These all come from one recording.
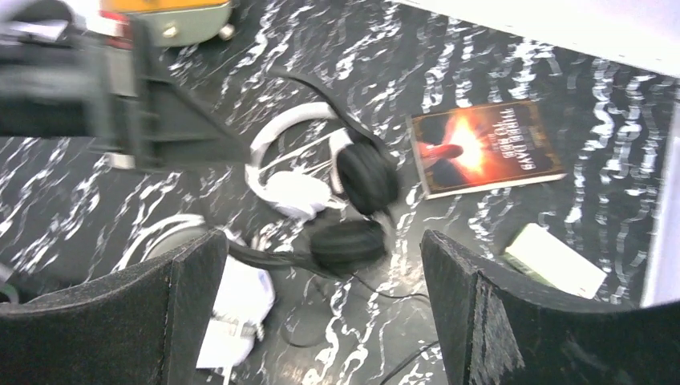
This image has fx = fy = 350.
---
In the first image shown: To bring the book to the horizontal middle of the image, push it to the left.
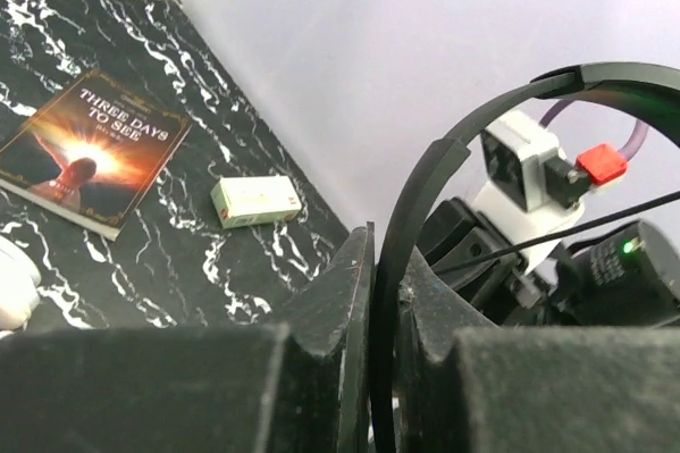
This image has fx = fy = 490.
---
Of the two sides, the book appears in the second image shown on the left.
